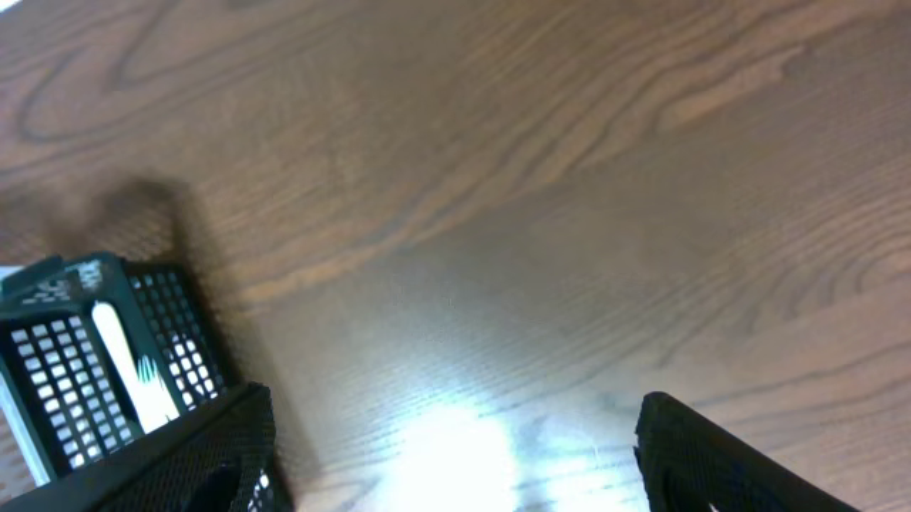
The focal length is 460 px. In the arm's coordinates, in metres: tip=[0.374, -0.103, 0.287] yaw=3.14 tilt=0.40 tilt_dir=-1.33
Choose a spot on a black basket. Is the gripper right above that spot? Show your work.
Black basket: at (74, 420)
Spot straight below the gripper: (489, 280)
Gap right in the picture ≈ -0.342 m
Gap up in the picture ≈ -0.118 m
Picture right, in the arm's axes = (cos(yaw), sin(yaw)) = (cos(3.14), sin(3.14)) = (-1.000, 0.002)
Picture up, in the arm's axes = (-sin(yaw), cos(yaw)) = (-0.002, -1.000)
Move = gap right × picture right + gap up × picture up = -0.342 × (-1.000, 0.002) + (-0.118) × (-0.002, -1.000) = (0.342, 0.117) m
Target = tip + move = (0.374, -0.103) + (0.342, 0.117) = (0.716, 0.014) m
Length of the move = √(0.342² + 0.117²) = 0.361 m
Lined up (within 0.02 m)? 0.361 ≥ 0.02, so no
